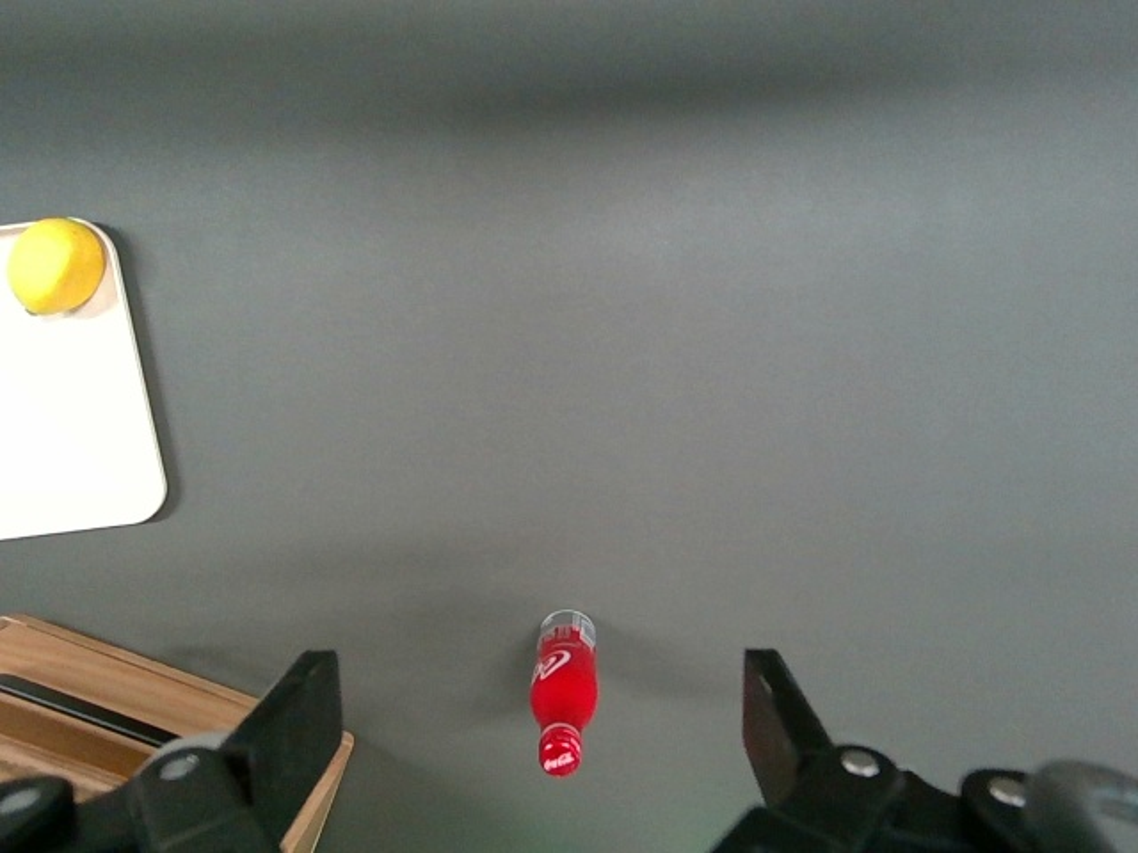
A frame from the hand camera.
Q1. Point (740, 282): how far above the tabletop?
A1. 0.000 m

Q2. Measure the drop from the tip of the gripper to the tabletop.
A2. 0.459 m

